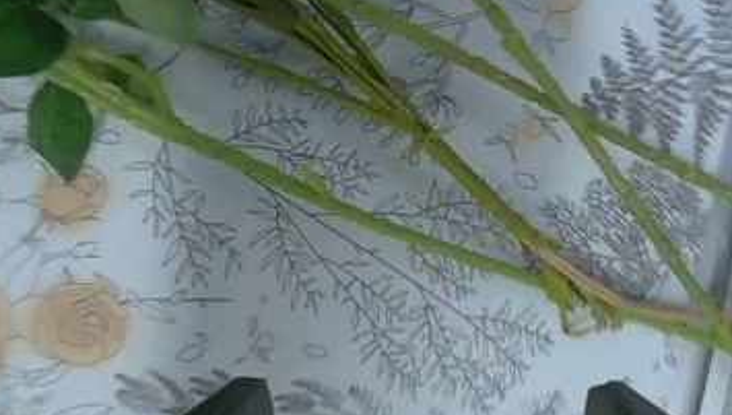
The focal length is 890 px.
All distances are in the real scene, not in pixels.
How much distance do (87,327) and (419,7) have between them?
0.14 meters

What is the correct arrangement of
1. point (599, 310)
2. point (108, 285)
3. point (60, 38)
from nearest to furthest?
1. point (60, 38)
2. point (108, 285)
3. point (599, 310)

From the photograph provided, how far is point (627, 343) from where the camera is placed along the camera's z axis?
1.016 ft

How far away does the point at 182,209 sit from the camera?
0.28 metres

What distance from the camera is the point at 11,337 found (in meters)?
0.28

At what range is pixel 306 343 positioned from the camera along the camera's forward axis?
0.29 m

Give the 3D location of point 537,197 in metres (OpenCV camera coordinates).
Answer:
(0.058, -0.003, 0.300)

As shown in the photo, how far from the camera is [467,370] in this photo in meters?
0.30

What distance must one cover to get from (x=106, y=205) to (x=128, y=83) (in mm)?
38

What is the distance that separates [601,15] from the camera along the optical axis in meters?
0.30

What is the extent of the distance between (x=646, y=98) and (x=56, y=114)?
7.38 inches

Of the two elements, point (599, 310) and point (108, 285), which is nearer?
point (108, 285)

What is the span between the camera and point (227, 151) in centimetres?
27.3

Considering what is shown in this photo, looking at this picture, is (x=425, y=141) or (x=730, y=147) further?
(x=730, y=147)

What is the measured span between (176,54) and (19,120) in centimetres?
5.0

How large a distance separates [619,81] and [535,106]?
0.102 ft

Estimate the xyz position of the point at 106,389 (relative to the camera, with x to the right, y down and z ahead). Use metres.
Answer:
(-0.081, 0.057, 0.282)

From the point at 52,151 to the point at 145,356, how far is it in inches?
2.73

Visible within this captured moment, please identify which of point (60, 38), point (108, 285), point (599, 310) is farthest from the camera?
point (599, 310)

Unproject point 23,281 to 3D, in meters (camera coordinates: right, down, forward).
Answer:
(-0.103, 0.023, 0.276)

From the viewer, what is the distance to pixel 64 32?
0.836ft

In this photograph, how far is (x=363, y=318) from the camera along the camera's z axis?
29.3 centimetres
